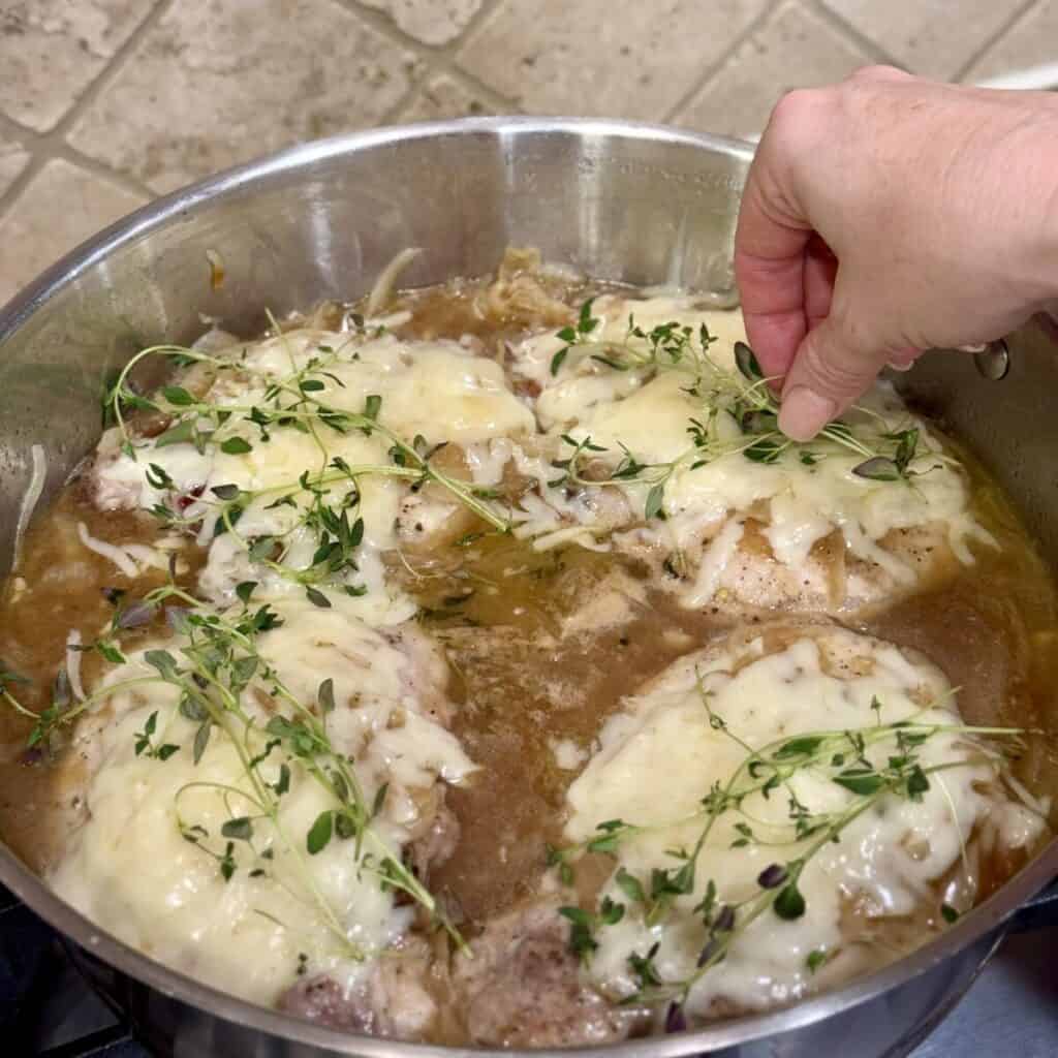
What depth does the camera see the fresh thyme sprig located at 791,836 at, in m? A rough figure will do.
About 0.43 m.
